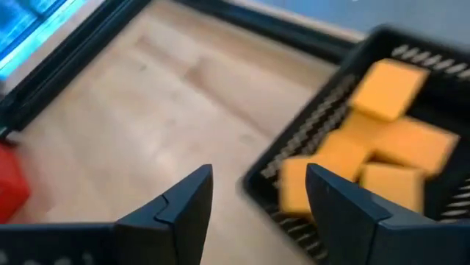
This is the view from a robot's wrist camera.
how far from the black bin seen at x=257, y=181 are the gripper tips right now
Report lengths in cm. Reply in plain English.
4.9 cm.
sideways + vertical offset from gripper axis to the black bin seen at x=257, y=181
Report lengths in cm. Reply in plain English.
Move 0.1 cm right and 2.8 cm down.
